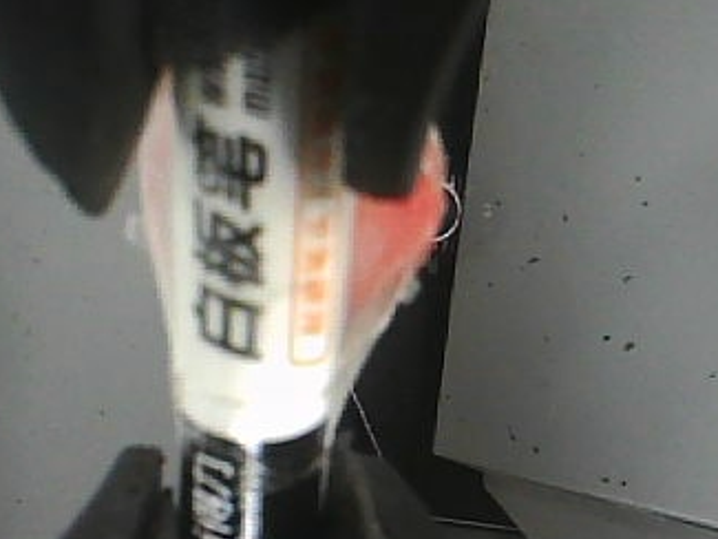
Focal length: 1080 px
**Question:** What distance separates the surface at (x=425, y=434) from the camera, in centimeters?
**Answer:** 88.9 cm

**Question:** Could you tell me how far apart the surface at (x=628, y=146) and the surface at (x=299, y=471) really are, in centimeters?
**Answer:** 58.2 cm

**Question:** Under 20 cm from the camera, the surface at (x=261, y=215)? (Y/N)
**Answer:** Y

